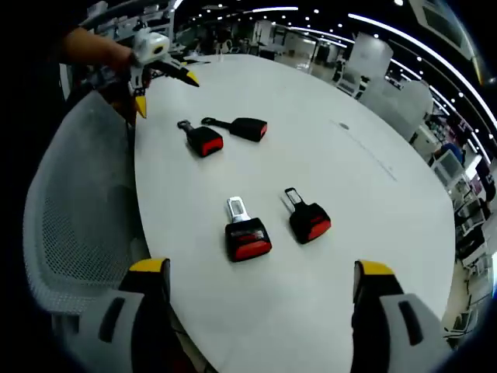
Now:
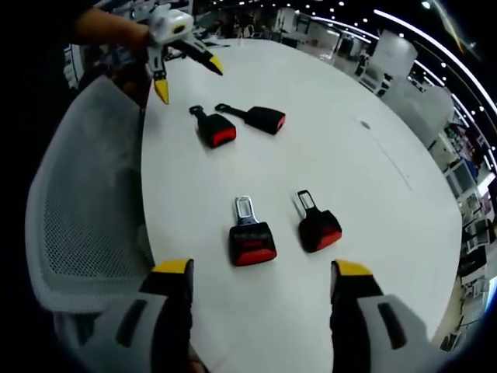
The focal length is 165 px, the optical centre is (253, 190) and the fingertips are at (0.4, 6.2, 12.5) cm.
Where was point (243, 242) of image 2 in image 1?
[239, 238]
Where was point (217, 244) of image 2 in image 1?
[213, 242]
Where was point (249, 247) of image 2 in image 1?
[245, 242]
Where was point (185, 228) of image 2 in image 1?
[181, 231]
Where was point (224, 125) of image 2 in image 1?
[211, 136]
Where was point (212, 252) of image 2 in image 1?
[209, 250]
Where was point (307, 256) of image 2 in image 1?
[300, 247]
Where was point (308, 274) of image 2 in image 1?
[303, 265]
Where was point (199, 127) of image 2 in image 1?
[188, 140]
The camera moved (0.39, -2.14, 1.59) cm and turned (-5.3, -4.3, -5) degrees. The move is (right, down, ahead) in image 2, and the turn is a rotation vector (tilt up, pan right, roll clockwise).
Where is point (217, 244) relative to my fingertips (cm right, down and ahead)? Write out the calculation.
Match in image 1: (213, 242)
Lens distortion: small
Corrected for the turn = (213, 242) rotated by (5.3, 4.3, 5) degrees = (223, 222)
Parallax in y = 222 - 244 = -22 px
Pixels from centre = 222 - 190 = 32 px
Depth = (focal length * move down - pixels from centre * move ahead) / parallax = (165 * (-2.14) - 32 * 1.59) / (-22) = (-353.1 - 50.88) / (-22) = -403.98 / (-22) = 18.4 cm
Right of the camera: about -4.3 cm
Down from the camera: about 6.4 cm
Offset = (right, down, depth) - fingertips = (-4.3, 6.4, 18.4) - (0.4, 6.2, 12.5) = (-4.7, 0.2, 5.9) cm
If I closed now, would that point be between the fingertips? no
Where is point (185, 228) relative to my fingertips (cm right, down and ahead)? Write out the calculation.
Match in image 1: (181, 231)
Lens distortion: small
Corrected for the turn = (181, 231) rotated by (5.3, 4.3, 5) degrees = (194, 209)
Parallax in y = 209 - 228 = -19 px
Pixels from centre = 209 - 190 = 19 px
Depth = (focal length * move down - pixels from centre * move ahead) / parallax = (165 * (-2.14) - 19 * 1.59) / (-19) = (-353.1 - 30.21) / (-19) = -383.31 / (-19) = 20.2 cm
Right of the camera: about -9.1 cm
Down from the camera: about 5.1 cm
Offset = (right, down, depth) - fingertips = (-9.1, 5.1, 20.2) - (0.4, 6.2, 12.5) = (-9.5, -1.1, 7.7) cm
If I closed now, would that point be between the fingertips? no
